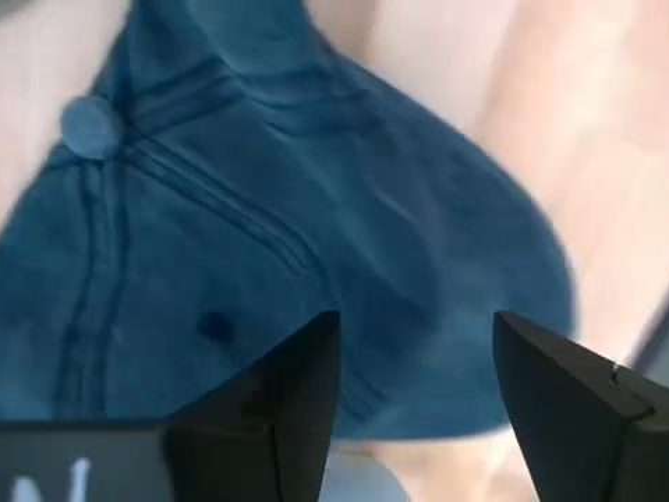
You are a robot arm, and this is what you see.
farther from lens, the spot at (360, 340) or the spot at (261, 116): The spot at (360, 340).
farther from lens, the spot at (7, 62) or the spot at (516, 205): The spot at (516, 205).
farther from lens, the spot at (646, 152) or the spot at (138, 226): The spot at (646, 152).
line length the spot at (7, 62) to the spot at (516, 205): 17 centimetres.
true distance the spot at (646, 152) to the spot at (261, 116): 17 centimetres.
the spot at (145, 396) z-depth: 17 centimetres.
the spot at (138, 226) → the spot at (145, 396) length: 6 centimetres.
